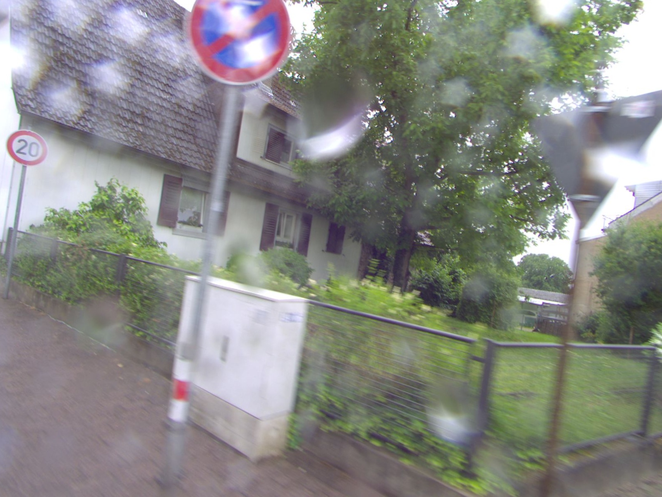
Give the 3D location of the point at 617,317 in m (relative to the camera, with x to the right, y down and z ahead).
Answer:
(10.69, 2.47, 15.20)

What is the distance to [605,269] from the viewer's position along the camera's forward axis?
15.8m

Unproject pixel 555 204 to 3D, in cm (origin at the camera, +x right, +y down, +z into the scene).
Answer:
(641, -120, 1172)

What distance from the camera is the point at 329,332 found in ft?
26.7

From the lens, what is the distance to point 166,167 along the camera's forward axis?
10.1 metres

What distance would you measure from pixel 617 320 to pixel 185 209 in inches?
628

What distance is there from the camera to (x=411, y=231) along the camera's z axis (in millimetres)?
14134

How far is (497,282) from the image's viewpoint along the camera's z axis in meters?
16.8

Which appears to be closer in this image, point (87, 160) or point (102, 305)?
point (102, 305)

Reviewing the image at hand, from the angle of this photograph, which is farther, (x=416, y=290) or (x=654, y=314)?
(x=416, y=290)

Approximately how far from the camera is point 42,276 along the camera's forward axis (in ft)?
22.1

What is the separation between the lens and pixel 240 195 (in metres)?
12.3

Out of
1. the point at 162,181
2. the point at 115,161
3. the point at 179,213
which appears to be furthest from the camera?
the point at 179,213

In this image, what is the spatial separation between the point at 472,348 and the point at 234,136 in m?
8.08

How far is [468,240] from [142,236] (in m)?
8.78

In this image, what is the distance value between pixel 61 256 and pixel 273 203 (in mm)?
7526

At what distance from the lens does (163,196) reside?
409 inches

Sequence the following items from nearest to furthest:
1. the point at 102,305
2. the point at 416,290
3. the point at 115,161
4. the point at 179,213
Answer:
the point at 102,305 < the point at 115,161 < the point at 179,213 < the point at 416,290

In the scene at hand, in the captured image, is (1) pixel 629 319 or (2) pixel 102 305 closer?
(2) pixel 102 305

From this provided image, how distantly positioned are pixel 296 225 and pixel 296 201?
1056 mm

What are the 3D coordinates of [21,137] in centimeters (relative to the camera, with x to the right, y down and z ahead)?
(-532, -183, 705)

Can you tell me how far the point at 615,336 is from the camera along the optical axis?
15.3 meters

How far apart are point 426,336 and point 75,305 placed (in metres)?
7.19
